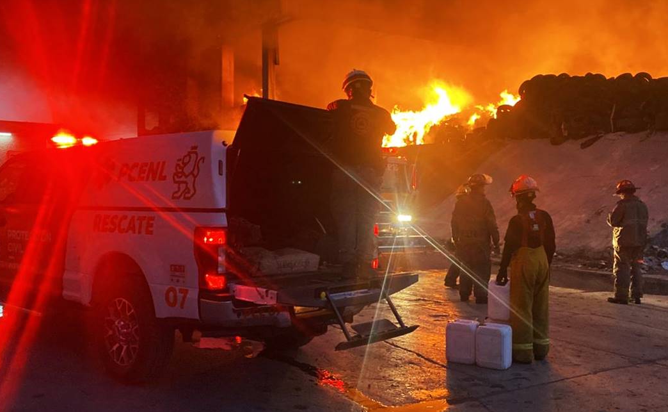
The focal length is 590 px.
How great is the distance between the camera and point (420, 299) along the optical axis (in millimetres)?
8217

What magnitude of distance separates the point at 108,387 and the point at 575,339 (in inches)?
176

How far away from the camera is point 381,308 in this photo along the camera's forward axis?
7654 millimetres

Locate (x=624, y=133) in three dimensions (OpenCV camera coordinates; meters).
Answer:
(8.18, -2.04, 16.75)

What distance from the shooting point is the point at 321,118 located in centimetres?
474

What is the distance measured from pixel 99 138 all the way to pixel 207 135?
5745mm

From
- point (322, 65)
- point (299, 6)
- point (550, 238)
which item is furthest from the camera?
point (322, 65)

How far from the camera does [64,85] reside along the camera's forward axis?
10.7 meters

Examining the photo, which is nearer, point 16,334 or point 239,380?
point 239,380

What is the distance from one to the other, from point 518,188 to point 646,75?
1352 centimetres

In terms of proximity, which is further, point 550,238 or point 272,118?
point 550,238

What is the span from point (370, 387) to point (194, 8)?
7.57 metres

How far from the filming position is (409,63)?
1775cm

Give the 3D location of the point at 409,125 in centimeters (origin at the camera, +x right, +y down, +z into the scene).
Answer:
(305, -325, 2391)

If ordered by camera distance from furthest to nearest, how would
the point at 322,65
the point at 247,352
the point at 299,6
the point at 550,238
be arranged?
the point at 322,65 → the point at 299,6 → the point at 550,238 → the point at 247,352

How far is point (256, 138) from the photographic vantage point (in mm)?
4473

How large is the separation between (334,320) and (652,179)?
12.3m

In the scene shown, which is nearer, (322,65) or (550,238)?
(550,238)

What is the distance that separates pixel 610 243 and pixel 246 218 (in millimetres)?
9627

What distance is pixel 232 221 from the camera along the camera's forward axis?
4493 millimetres

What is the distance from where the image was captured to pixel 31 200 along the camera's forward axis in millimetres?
5198

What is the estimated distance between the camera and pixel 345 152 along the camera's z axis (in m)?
4.84

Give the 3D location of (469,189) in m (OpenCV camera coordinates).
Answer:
(1.86, -0.23, 8.09)
